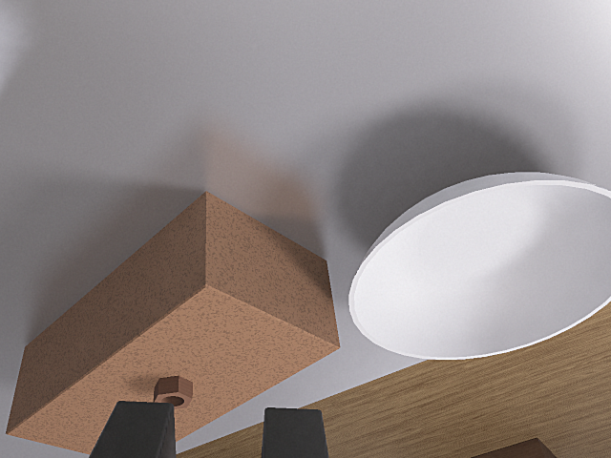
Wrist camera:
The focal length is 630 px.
Q: What's the distance to point (445, 296) from the camera position?
A: 40.9 cm
Q: how far away is point (89, 96) from the camera in this shot
A: 27.8 cm
Q: How far back from the lens is the box located at (180, 321)?
A: 30.7 cm
Q: Is it the case that the nut located at (174, 391) is closer to the camera than the bowl located at (495, 265)? (yes/no)
A: Yes
Q: How far away from the viewer does point (533, 135) sit?
A: 32.3 cm
Q: What's the depth to point (348, 163)?
A: 32.5 cm
Q: how far between the bowl located at (495, 265) and the box located at (180, 321)
A: 20.3 cm
Q: How far from the camera would you say point (557, 329) is?
A: 39.7 cm
